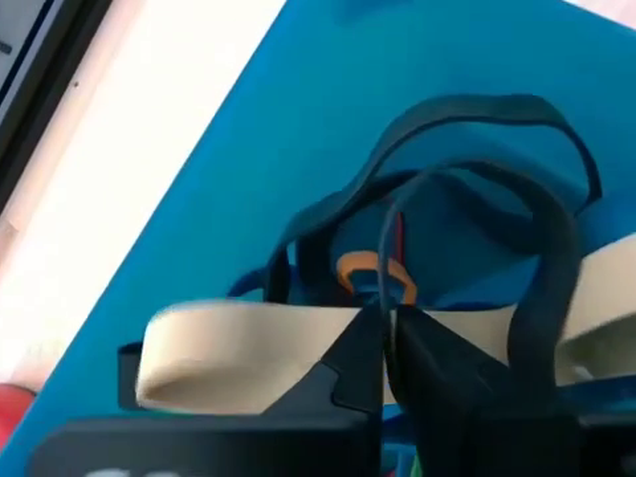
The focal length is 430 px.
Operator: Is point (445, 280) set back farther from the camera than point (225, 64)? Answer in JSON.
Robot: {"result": false}
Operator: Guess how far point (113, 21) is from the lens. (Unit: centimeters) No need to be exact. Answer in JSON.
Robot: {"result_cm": 22}
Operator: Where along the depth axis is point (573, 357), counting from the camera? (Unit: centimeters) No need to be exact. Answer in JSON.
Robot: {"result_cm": 10}
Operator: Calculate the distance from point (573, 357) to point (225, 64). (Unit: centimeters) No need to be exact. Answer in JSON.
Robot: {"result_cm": 17}
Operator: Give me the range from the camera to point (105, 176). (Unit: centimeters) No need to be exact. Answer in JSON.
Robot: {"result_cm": 21}
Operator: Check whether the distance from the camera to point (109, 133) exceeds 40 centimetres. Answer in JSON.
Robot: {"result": false}
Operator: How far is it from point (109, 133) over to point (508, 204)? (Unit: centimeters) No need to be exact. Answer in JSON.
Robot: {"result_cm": 19}
